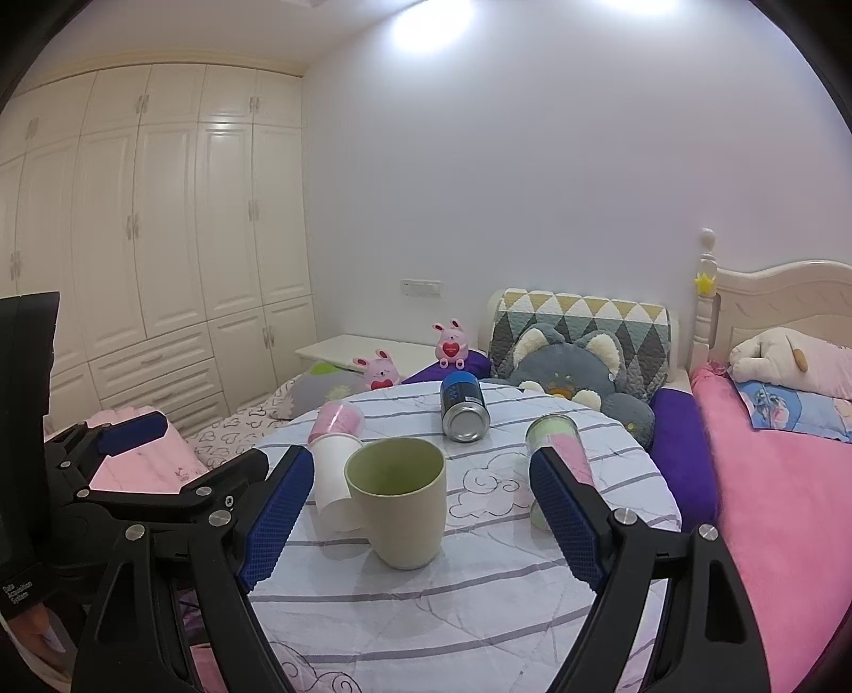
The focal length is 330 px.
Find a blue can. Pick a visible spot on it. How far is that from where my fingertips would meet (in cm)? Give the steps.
Where the fingertips would meet: pixel (423, 455), depth: about 12.9 cm
Blue can: pixel (466, 419), depth: about 42.9 cm
Forward = object depth - fingertip depth = 42.9 - 12.9 = 30.0 cm
Right of the fingertips: about 5.9 cm
Down from the fingertips: about 3.6 cm
Total distance = sqrt(forward^2 + right^2 + down^2) = sqrt(30.0^2 + 5.9^2 + 3.6^2) = 30.8 cm
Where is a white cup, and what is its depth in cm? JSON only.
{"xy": [394, 477], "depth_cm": 28.1}
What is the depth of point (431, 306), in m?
1.63
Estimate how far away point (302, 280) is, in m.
2.12
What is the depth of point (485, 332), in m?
1.28
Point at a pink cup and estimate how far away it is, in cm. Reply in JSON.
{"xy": [338, 417], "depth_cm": 41.9}
